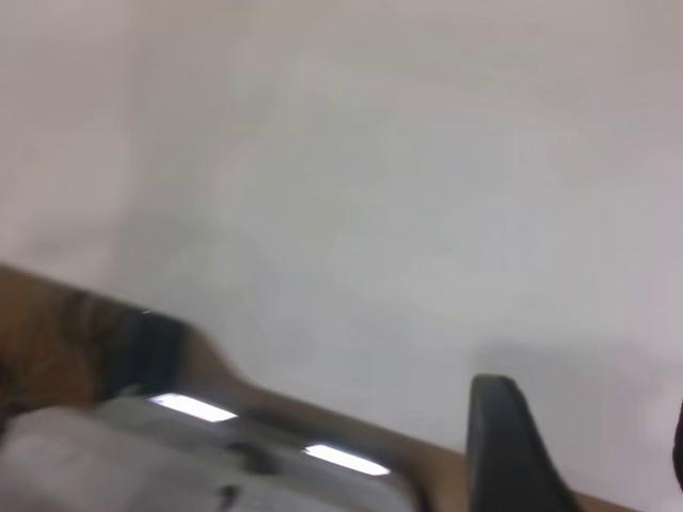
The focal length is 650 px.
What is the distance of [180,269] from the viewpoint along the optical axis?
1.404 ft

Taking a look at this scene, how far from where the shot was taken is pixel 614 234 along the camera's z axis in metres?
0.388

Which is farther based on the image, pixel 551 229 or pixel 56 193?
pixel 56 193

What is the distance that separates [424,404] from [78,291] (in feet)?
0.782

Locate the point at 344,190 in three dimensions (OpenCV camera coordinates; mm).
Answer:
(5, -46, 418)

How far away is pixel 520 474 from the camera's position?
9.0 cm

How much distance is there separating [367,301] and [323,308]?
28 millimetres

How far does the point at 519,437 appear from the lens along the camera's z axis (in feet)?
0.326

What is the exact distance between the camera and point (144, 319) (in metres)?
0.424

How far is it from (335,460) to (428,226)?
15.5 centimetres

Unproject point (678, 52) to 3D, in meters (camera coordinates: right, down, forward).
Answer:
(0.205, -0.125, 0.392)

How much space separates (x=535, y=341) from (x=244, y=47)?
26.9cm

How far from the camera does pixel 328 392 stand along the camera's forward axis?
40.3 centimetres

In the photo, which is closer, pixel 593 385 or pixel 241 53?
pixel 593 385

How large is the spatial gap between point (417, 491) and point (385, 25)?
0.967ft

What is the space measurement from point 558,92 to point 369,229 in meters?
0.143

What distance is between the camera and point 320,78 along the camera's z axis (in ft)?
1.407

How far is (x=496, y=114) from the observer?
40.7cm

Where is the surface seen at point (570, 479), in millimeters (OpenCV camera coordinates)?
(135, 126, 377)

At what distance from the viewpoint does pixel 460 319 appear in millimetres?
396
